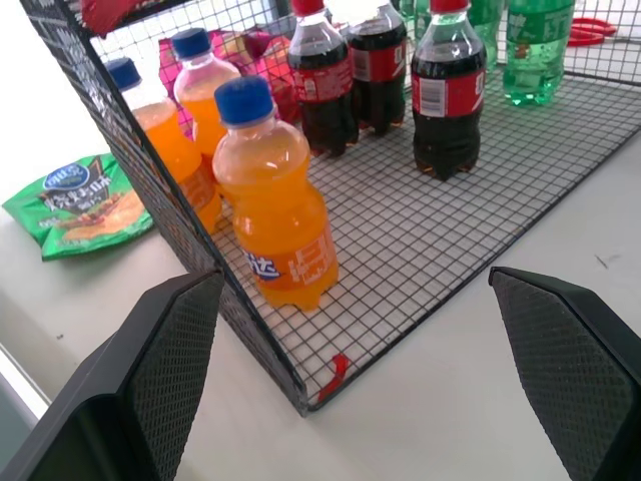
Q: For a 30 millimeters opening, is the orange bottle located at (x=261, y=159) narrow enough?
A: No.
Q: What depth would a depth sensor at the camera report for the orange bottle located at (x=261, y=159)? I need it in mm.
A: 231
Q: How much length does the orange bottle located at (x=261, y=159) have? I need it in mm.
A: 161
